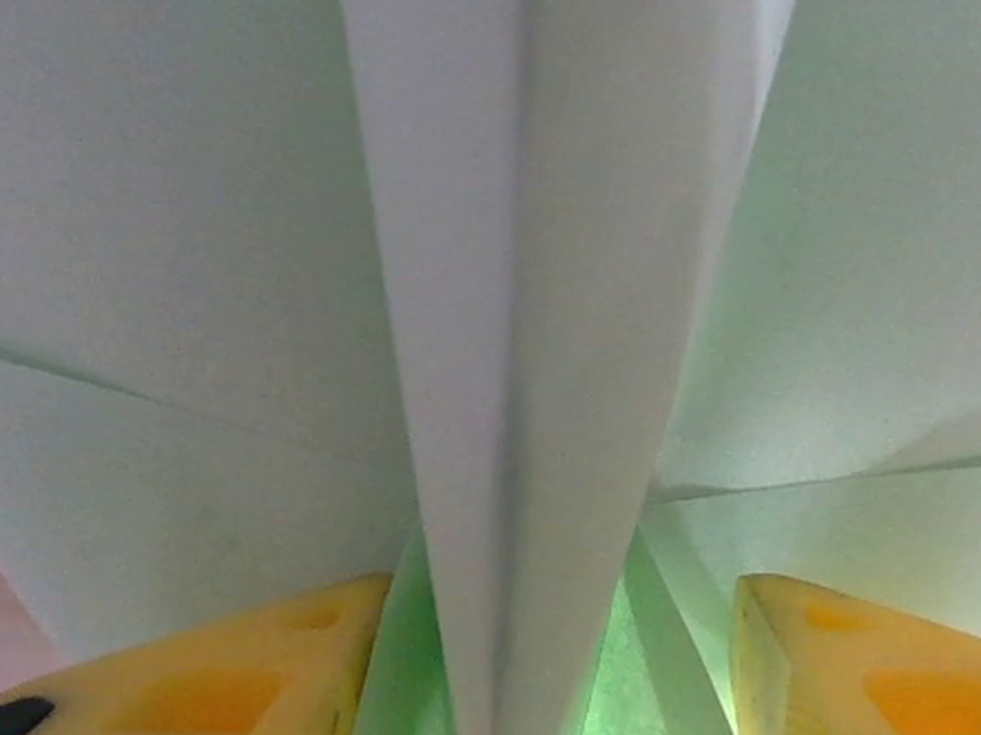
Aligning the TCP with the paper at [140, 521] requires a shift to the left.
